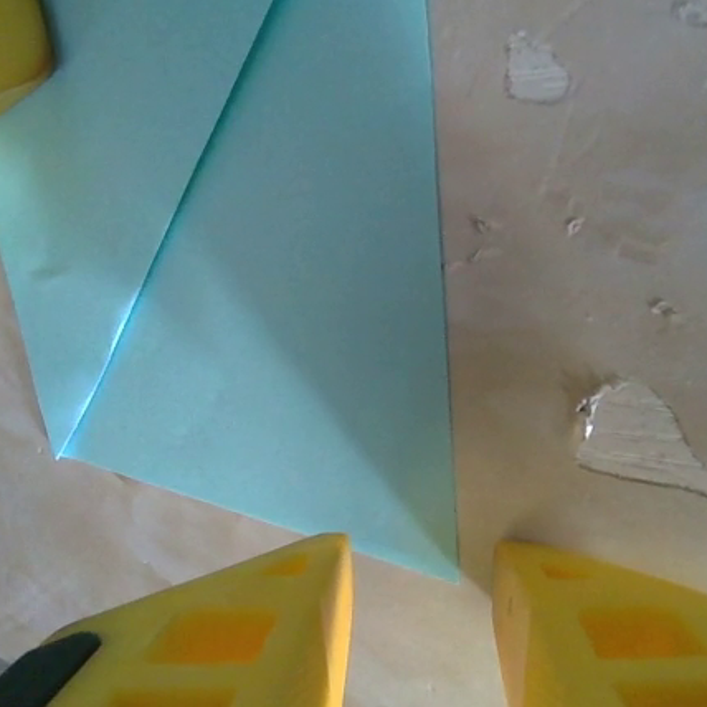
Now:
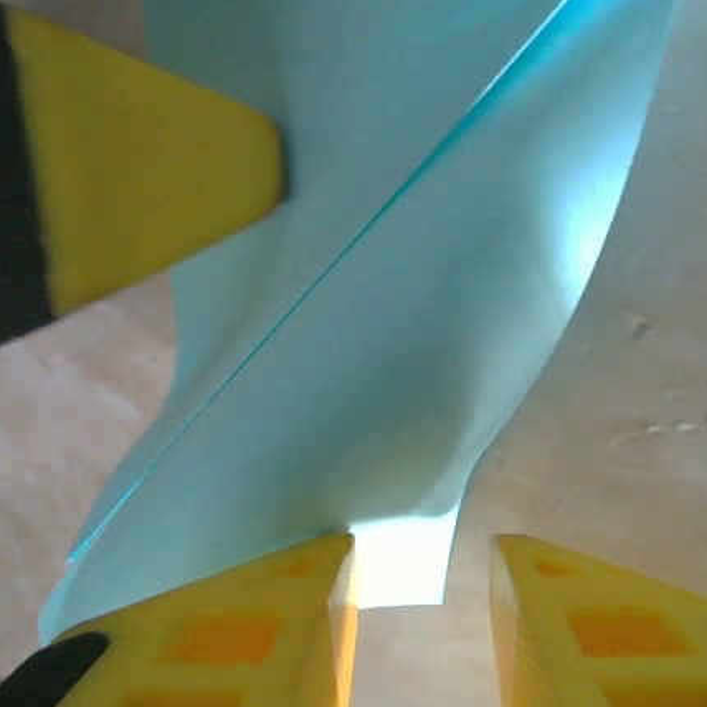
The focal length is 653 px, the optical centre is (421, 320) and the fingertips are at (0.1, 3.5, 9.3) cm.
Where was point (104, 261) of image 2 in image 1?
out of view
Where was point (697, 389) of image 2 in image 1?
[458, 225]
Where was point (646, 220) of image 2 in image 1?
[395, 50]
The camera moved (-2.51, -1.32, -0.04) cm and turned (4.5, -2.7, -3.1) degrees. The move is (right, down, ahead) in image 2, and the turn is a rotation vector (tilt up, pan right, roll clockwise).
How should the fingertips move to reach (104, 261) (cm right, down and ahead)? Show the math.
In image 1: out of view, so can't triangulate
Depth ≈ 8.0 cm
Right of the camera = (x - centre x) · depth / focal length = (104 - 421) · 8.0 / 653 = -3.9 cm
Down from the camera = (y - centre y) · depth / focal length = (261 - 320) · 8.0 / 653 = -0.7 cm
Offset = (right, down, depth) - fingertips = (-3.9, -0.7, 8.0) - (0.1, 3.5, 9.3) = (-4.0, -4.2, -1.3) cm
Would closing now pinch that exact spot? no
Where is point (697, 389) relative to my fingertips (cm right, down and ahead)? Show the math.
In image 1: (458, 225)
Lens distortion: small
Corrected for the turn = (458, 225) rotated by (-4.5, 2.7, 3.1) degrees = (492, 280)
Shift in x = 492 - 697 = -205 px
Pixels from centre = 492 - 421 = 71 px
Depth = (focal length · move right - pixels from centre · move ahead) / shift = (653 · (-2.51) - 71 · (-0.04)) / (-205) = (-1639.03 - (-2.84)) / (-205) = -1636.19 / (-205) = 8.0 cm
Right of the camera = (x - centre x) · depth / focal length = (697 - 421) · 8.0 / 653 = 3.4 cm
Down from the camera = (y - centre y) · depth / focal length = (389 - 320) · 8.0 / 653 = 0.8 cm
Offset = (right, down, depth) - fingertips = (3.4, 0.8, 8.0) - (0.1, 3.5, 9.3) = (3.3, -2.7, -1.3) cm
Would closing now pinch that exact spot? no
